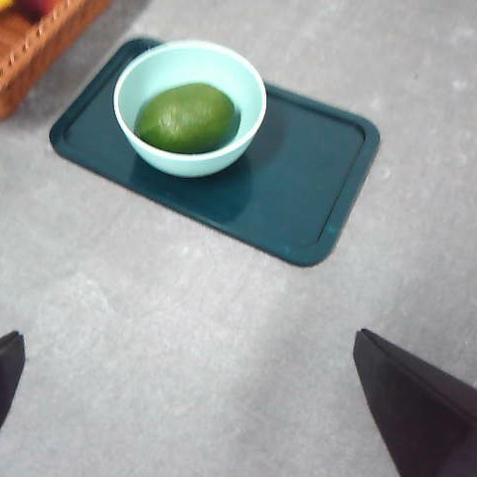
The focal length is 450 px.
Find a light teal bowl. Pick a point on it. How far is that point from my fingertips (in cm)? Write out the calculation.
Where the fingertips would meet: at (192, 344), depth ≈ 12.3 cm
Light teal bowl: at (245, 83), depth ≈ 37.3 cm
Forward = object depth - fingertip depth = 37.3 - 12.3 = 25.0 cm
Right of the fingertips ≈ 4.6 cm
Down from the fingertips ≈ -15.7 cm
Distance = √(forward² + right² + down²) = √(25.0² + 4.6² + (-15.7)²) = 29.9 cm
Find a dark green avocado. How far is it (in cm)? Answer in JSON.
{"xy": [186, 118], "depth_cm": 35.1}
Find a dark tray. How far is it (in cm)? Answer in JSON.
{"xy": [310, 190], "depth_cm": 38.2}
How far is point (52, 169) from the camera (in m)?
0.399
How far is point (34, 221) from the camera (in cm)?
37.4
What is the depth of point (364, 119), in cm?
41.2
